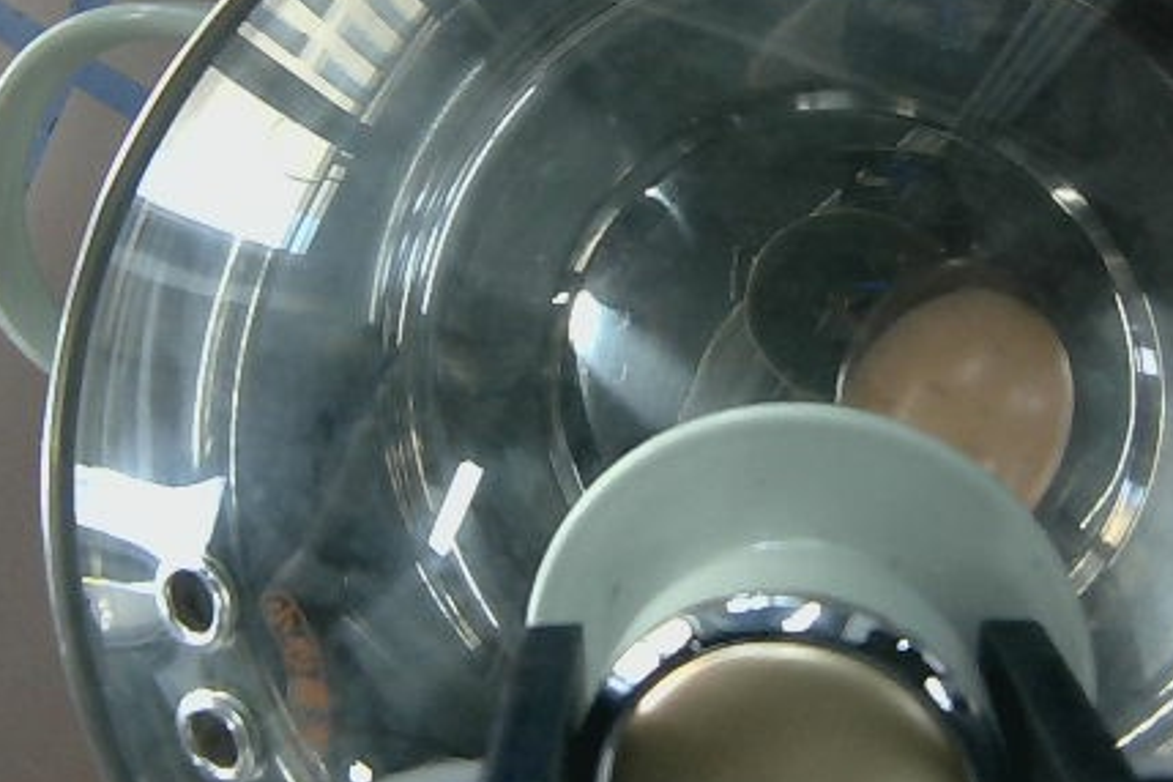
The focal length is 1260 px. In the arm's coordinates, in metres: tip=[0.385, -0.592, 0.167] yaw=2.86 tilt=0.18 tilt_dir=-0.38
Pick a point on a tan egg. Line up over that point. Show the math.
Tan egg: at (972, 370)
Spot straight below the gripper: (780, 693)
Offset right in the image ≈ 0.029 m
Offset up in the image ≈ 0.020 m
Image right, in the arm's axes = (cos(yaw), sin(yaw)) = (cos(2.86), sin(2.86)) = (-0.961, 0.278)
Image up, in the arm's axes = (-sin(yaw), cos(yaw)) = (-0.278, -0.961)
Move = offset right × image right + offset up × image up = 0.029 × (-0.961, 0.278) + 0.020 × (-0.278, -0.961) = (-0.033, -0.011) m
Target = tip + move = (0.385, -0.592) + (-0.033, -0.011) = (0.352, -0.603) m
Length of the move = √((-0.033)² + (-0.011)²) = 0.035 m
Lined up to begin with (within 0.02 m)? 0.035 ≥ 0.02, so no
